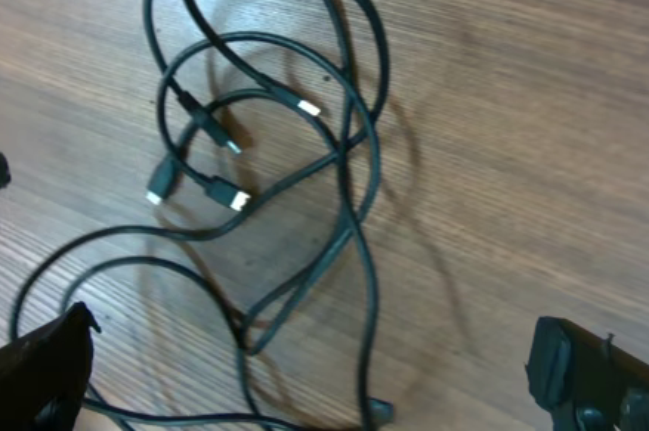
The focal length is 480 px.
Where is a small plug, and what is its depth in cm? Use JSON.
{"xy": [222, 189], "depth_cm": 31.6}
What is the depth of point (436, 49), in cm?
27.1
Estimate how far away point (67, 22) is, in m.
0.35
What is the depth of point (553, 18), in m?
0.25
